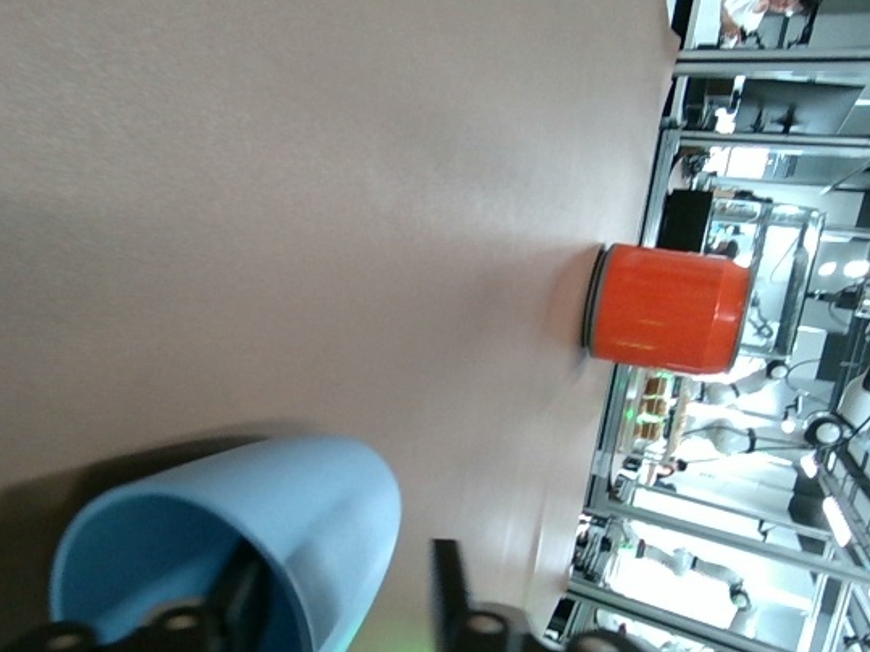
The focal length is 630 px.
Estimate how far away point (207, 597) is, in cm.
13.0
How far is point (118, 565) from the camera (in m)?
0.175
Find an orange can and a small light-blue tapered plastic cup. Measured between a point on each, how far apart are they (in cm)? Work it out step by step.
Orange can: pixel (665, 307), depth ≈ 86.1 cm
Small light-blue tapered plastic cup: pixel (313, 501), depth ≈ 18.0 cm
Offset in the image plane ≈ 41.9 cm
Depth offset = 86.1 − 18.0 = 68.1 cm
Straight-line distance = √(offset in the image plane² + depth offset²) = √(41.9² + 68.1²) = 80.0 cm
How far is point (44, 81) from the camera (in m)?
0.144
